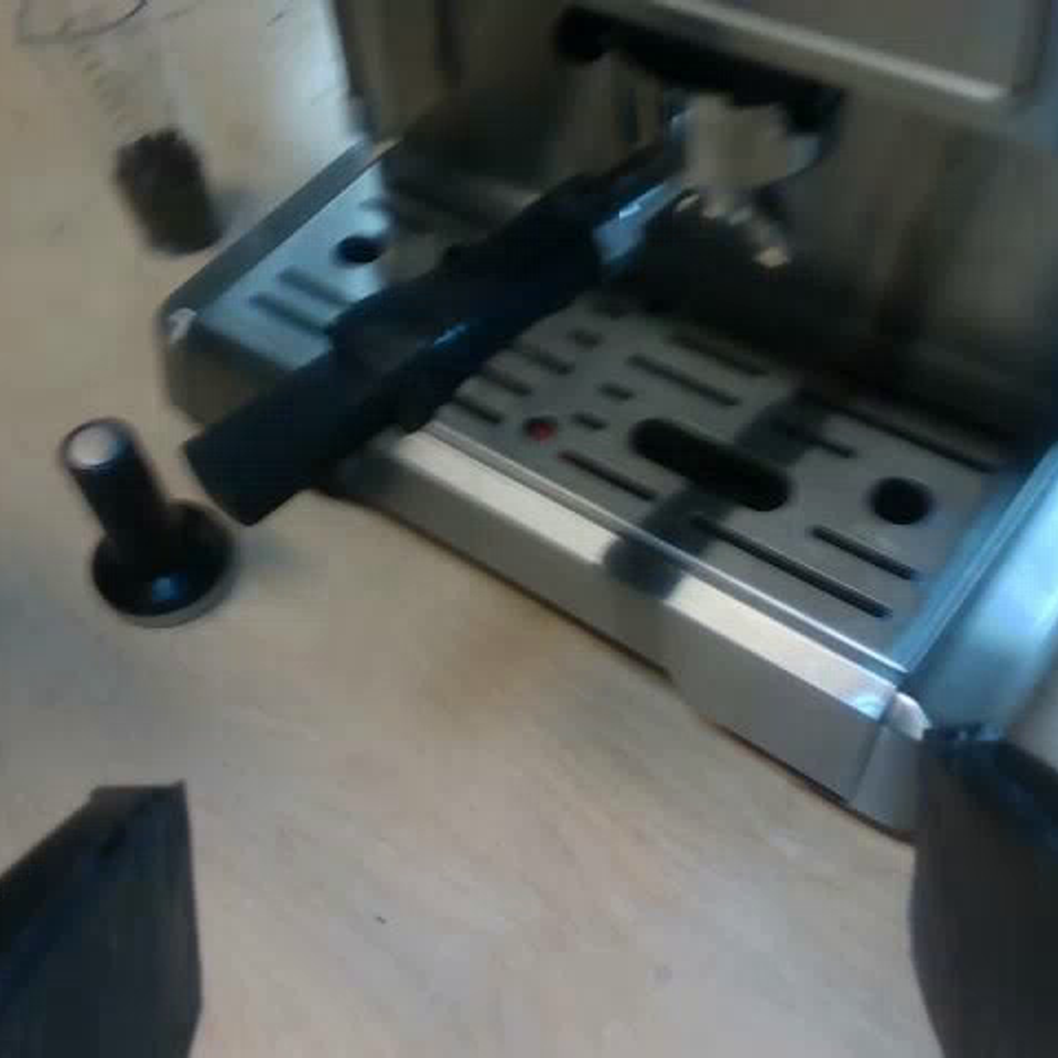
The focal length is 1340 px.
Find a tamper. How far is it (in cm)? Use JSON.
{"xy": [135, 530], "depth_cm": 45.2}
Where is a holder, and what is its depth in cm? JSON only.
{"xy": [737, 155], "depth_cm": 34.2}
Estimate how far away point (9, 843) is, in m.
0.430
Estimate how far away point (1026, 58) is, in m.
0.222
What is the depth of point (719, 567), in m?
0.396
